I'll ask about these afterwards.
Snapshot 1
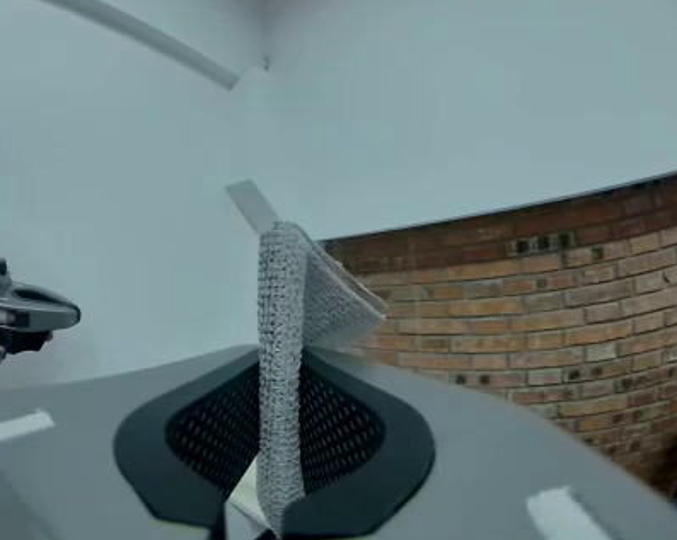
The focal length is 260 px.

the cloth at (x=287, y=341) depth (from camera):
8.6cm.
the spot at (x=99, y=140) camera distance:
45.5cm.
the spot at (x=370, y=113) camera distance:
79.5cm.
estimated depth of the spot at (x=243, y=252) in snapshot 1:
92.9cm.
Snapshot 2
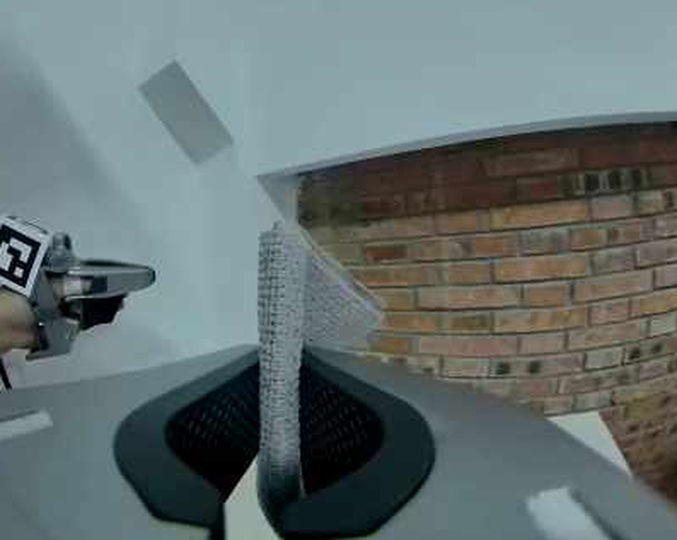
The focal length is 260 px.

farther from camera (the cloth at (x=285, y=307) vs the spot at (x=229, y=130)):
The spot at (x=229, y=130).
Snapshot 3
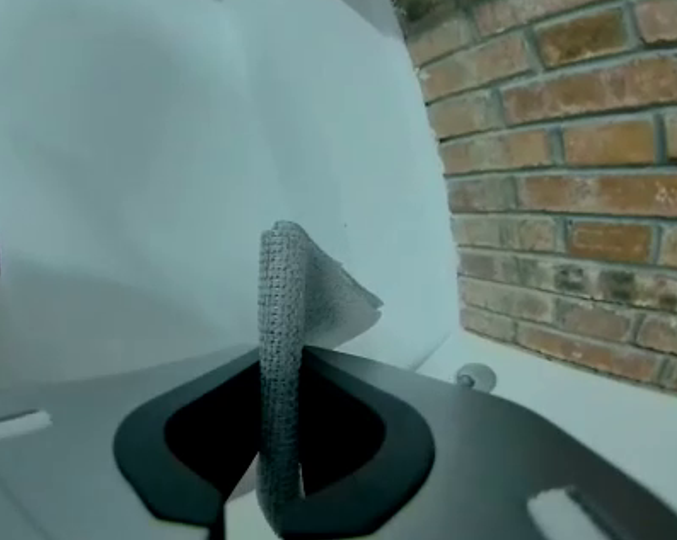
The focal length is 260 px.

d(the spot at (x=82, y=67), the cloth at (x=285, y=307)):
45.8cm.
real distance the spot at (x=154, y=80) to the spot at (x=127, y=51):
6.8cm.
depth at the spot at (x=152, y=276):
32.9cm.
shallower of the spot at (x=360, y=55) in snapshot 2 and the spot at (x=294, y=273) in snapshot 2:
The spot at (x=294, y=273) in snapshot 2.
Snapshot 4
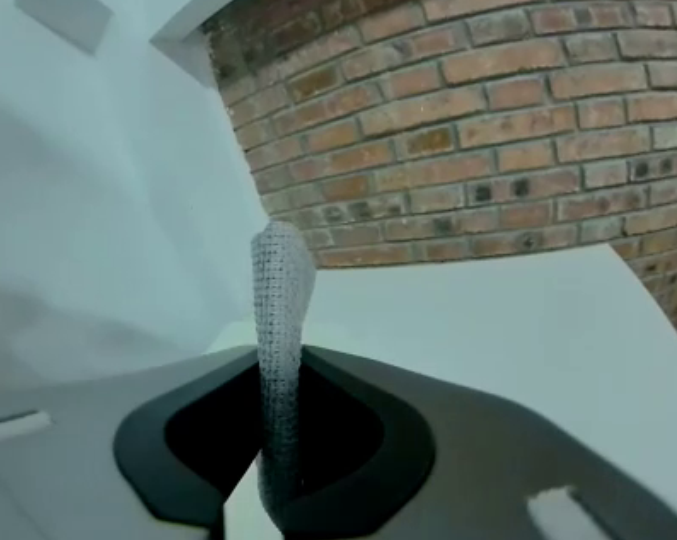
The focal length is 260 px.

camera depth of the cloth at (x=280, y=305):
9.1cm.
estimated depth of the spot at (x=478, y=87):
37.3cm.
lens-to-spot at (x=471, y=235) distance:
53.6cm.
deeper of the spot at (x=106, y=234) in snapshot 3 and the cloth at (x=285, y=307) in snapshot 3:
The spot at (x=106, y=234) in snapshot 3.
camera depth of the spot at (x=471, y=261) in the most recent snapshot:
56.6cm.
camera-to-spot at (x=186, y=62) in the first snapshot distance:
66.0cm.
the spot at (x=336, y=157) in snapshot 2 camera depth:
48.9cm.
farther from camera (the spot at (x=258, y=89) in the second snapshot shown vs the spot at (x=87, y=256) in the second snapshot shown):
The spot at (x=258, y=89) in the second snapshot shown.
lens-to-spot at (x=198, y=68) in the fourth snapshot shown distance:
42.7cm.
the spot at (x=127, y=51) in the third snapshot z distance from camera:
21.1cm.
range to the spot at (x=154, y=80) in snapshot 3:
25.2cm.
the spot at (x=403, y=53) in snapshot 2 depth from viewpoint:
39.3cm.
